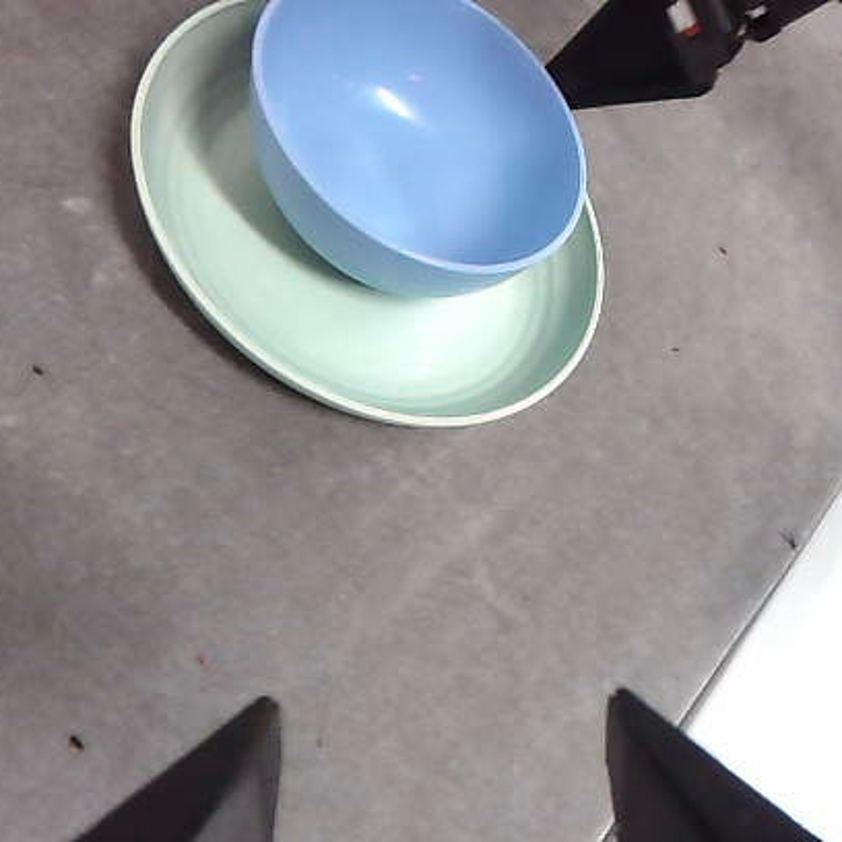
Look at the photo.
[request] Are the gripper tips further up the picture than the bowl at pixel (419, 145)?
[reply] No.
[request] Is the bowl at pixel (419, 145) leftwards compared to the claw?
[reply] Yes.
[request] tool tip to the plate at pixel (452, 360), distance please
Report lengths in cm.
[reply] 28.0 cm.
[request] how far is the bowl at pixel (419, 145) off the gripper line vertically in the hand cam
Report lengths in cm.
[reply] 7.1 cm up.
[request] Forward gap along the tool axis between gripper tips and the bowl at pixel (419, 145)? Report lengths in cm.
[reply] 33.6 cm.
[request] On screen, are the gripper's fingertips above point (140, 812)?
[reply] Yes.
